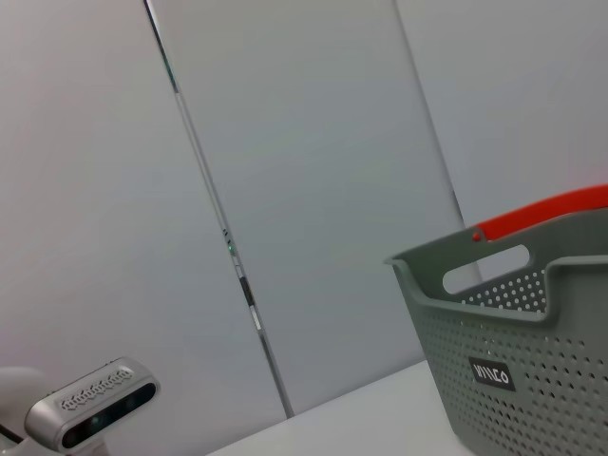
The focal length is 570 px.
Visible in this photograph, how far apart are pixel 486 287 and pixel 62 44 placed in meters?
0.642

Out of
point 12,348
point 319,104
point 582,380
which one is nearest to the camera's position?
point 582,380

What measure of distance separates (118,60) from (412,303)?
54.2cm

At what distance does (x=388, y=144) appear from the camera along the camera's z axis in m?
0.895

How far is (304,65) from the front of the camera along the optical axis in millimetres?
867

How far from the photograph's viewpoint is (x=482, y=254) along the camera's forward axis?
25.64 inches

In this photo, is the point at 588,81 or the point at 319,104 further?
the point at 319,104

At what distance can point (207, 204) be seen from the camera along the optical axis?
2.736ft

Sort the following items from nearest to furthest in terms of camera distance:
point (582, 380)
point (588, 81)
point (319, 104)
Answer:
point (582, 380) < point (588, 81) < point (319, 104)

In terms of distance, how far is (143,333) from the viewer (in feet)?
2.666

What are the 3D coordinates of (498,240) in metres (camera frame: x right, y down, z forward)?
(0.214, 0.012, 0.656)

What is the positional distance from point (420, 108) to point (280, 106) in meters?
0.222

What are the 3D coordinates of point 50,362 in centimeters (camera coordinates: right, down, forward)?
(-35.0, 17.9, 78.6)

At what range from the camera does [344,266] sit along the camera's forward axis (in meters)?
0.879

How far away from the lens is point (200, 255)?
831 mm

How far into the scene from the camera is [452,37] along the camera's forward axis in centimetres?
80.5

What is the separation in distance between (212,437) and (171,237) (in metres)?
0.292

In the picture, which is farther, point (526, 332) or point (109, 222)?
point (109, 222)

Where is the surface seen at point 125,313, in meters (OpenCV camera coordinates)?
(-0.257, 0.115, 0.808)

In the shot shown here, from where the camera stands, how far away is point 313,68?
869 millimetres

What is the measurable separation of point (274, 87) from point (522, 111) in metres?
0.350

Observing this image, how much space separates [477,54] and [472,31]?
0.030m
